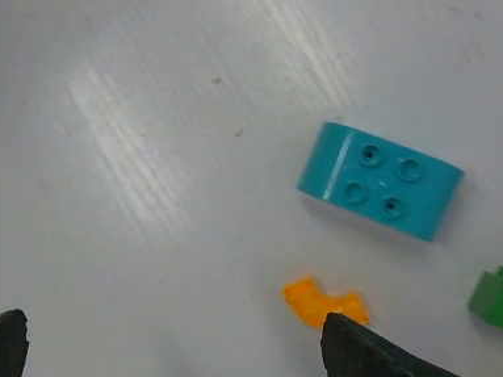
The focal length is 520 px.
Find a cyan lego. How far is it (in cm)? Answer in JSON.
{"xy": [359, 171], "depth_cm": 20.9}
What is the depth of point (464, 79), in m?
0.228
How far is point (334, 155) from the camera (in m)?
0.213
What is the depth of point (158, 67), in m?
0.264
